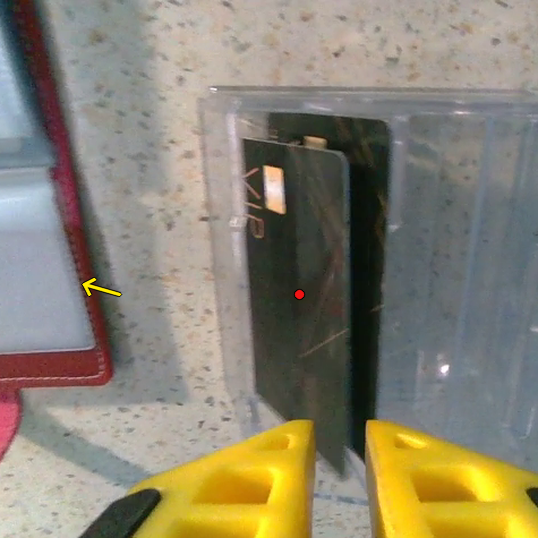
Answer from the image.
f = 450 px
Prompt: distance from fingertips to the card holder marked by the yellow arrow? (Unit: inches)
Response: about 4.0 inches

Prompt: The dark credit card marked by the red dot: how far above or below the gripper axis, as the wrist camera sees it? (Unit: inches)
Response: up by 0.7 inches

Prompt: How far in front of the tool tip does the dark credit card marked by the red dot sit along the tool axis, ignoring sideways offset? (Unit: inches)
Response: about 1.2 inches

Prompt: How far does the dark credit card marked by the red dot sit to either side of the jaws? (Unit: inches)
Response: left by 0.4 inches

